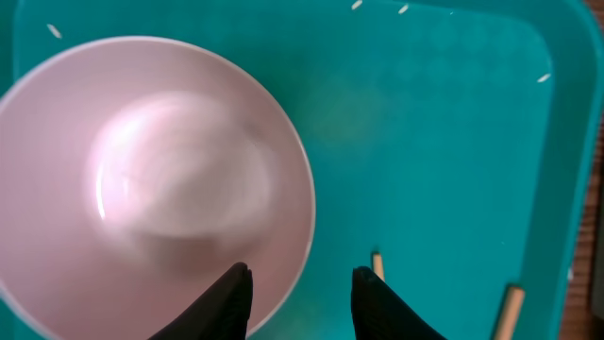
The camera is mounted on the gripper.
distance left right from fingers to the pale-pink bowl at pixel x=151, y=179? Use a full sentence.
In the left-right direction, the pale-pink bowl at pixel x=151, y=179 is displaced from the claw by 0.072 m to the left.

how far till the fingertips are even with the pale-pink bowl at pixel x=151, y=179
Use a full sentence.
To be level with the pale-pink bowl at pixel x=151, y=179, the gripper must still advance 0.059 m.

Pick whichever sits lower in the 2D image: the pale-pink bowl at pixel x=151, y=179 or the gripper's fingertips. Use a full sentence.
The gripper's fingertips are lower in the 2D image.

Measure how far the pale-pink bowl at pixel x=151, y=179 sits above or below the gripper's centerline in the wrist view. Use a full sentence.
Aligning the fingers with the pale-pink bowl at pixel x=151, y=179, as seen in the wrist camera, takes a vertical move of 0.004 m up.

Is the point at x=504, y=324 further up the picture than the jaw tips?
No.

